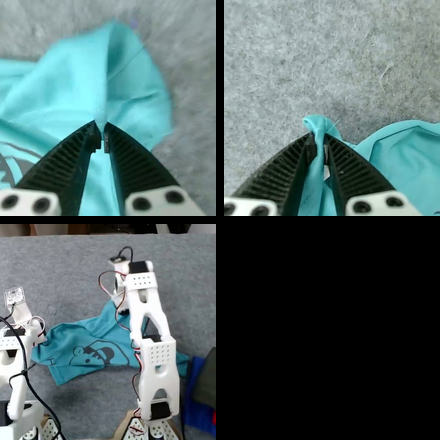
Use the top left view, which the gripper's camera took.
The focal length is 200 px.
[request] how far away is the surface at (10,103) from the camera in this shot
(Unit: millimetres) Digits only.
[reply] 153
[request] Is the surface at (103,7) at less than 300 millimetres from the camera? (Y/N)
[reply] Y
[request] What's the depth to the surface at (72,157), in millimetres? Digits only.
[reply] 100
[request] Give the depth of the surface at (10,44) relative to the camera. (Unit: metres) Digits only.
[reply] 0.143
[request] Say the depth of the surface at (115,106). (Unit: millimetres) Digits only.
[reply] 154
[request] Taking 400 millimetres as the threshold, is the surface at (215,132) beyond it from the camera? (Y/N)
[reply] N
